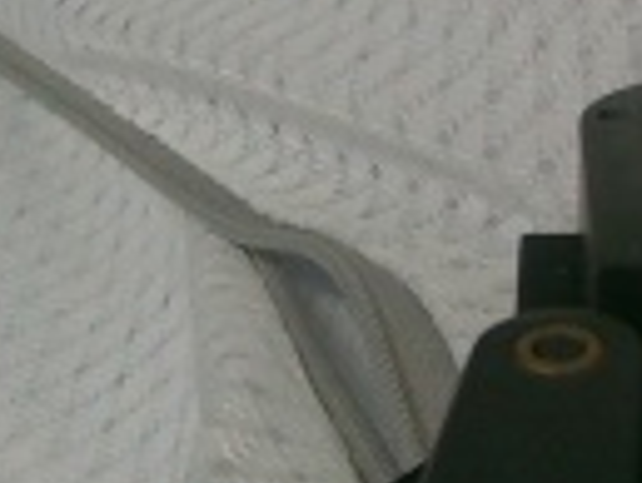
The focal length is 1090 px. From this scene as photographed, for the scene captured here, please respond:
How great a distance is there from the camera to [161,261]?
190 mm

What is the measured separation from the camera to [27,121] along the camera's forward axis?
0.737 ft

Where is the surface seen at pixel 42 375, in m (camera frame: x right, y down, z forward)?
(-0.045, 0.022, 0.202)

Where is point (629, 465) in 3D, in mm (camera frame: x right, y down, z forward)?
(17, 13, 60)

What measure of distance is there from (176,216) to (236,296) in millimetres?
22

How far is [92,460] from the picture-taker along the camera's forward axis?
0.188 meters

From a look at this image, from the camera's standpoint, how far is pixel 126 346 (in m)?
0.190

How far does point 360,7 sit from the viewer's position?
0.569 ft

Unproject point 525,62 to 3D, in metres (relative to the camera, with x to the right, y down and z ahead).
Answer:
(0.028, -0.025, 0.146)

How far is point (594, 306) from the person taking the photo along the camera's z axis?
80mm

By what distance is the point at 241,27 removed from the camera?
19.1 centimetres

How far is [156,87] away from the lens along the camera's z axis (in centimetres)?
20.2

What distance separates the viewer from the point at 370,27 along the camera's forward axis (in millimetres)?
171

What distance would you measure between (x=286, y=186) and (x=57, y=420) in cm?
5.6
